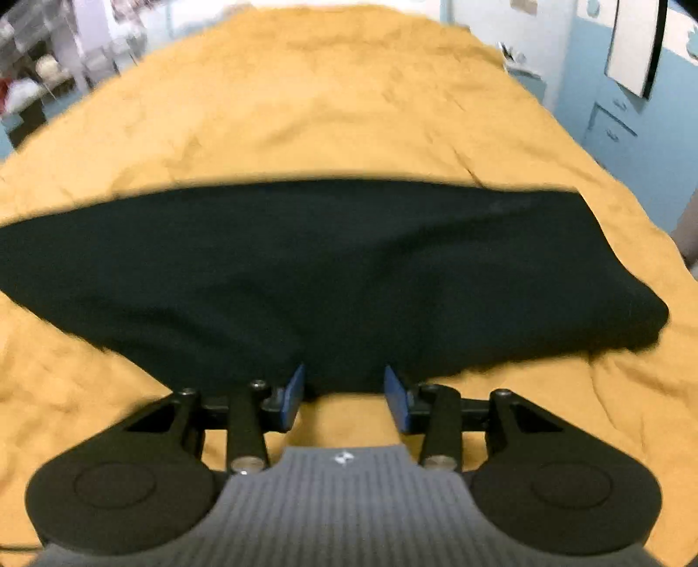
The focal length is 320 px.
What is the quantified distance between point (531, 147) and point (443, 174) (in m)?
0.196

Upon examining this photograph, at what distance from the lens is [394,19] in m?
0.933

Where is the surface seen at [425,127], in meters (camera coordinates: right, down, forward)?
(0.104, -0.224, 0.384)

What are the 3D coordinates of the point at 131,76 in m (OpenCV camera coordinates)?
(-0.721, -0.738, 0.732)

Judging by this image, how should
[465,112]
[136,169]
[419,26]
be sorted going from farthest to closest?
[419,26] > [465,112] > [136,169]

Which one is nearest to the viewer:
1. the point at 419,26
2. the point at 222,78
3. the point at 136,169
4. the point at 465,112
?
the point at 136,169

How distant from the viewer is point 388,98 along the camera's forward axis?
0.469m

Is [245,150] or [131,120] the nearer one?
[245,150]

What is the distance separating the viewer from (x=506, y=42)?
1.212m

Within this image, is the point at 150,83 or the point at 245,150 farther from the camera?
the point at 150,83

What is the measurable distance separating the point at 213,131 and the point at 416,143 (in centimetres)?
28.1

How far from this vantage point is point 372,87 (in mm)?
514

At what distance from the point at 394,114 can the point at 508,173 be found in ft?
0.631

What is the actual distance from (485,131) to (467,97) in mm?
212

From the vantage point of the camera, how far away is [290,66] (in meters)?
0.711

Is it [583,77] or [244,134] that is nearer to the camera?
[244,134]

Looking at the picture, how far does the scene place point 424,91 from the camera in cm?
51.9

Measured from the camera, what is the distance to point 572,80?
1173mm

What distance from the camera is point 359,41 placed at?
2.860 feet

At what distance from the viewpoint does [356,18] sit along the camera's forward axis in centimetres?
94.1

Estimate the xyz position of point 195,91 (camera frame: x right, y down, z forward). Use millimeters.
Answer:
(-357, -487, 607)

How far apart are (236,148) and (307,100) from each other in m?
0.182

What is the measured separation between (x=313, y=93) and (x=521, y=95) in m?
0.558
